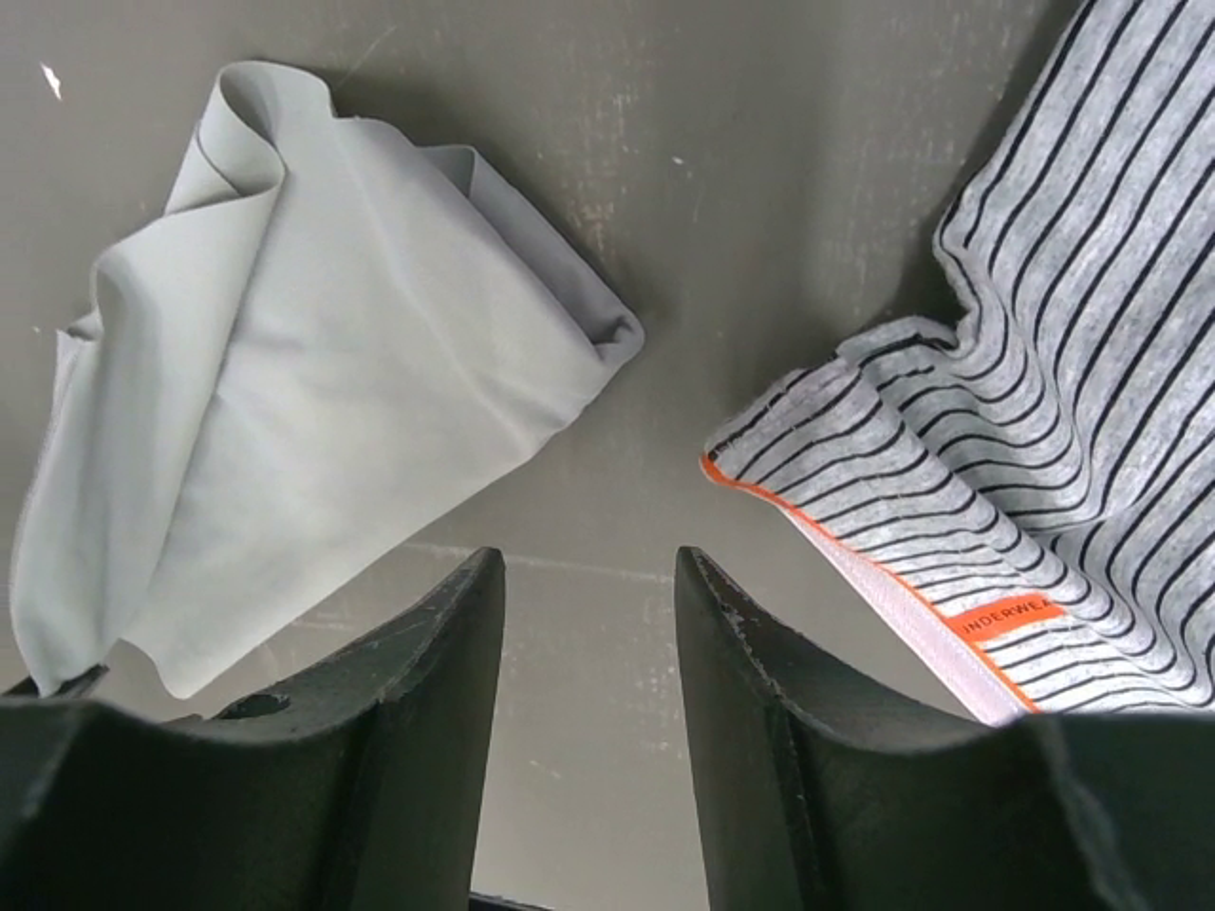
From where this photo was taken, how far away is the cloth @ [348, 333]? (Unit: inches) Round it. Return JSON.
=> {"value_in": 7}
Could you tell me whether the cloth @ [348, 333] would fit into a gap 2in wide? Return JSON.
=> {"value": false}
